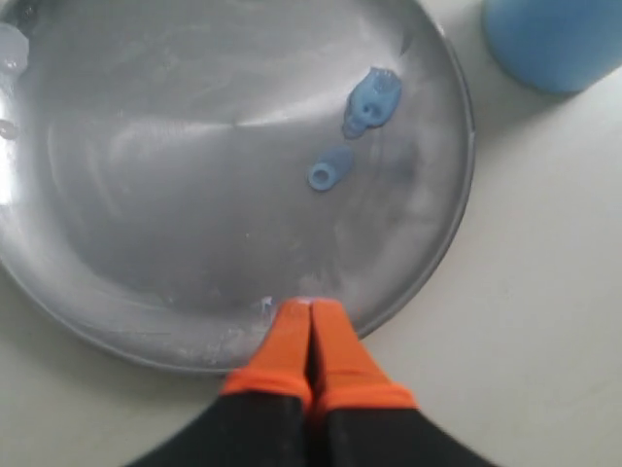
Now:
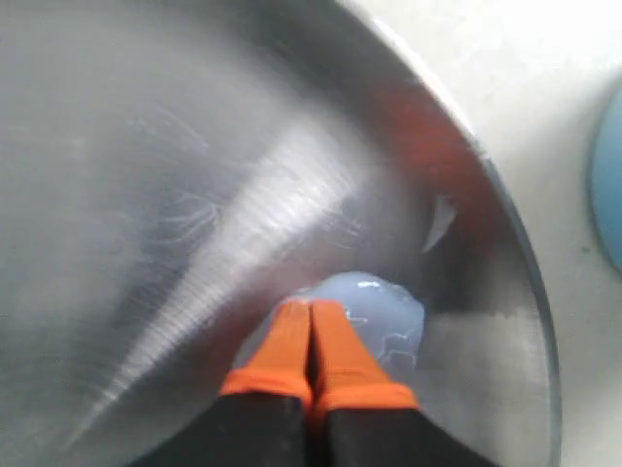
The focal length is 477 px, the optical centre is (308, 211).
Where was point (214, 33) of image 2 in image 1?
out of view
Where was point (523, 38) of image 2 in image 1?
out of view
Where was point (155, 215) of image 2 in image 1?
[280, 29]
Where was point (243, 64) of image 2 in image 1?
out of view
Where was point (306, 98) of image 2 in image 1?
out of view
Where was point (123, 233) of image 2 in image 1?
[267, 36]
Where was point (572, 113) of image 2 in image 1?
out of view
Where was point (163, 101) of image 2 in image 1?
out of view
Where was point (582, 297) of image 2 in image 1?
[490, 80]
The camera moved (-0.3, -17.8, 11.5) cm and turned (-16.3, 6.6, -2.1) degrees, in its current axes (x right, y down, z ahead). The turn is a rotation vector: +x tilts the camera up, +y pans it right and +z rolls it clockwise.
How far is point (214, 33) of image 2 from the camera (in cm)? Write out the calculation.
In image 1: out of view, so can't triangulate
Estimated depth ~ 11.2 cm
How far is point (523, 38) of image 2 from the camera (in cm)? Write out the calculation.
In image 1: out of view, so can't triangulate
Estimated depth ~ 13.7 cm
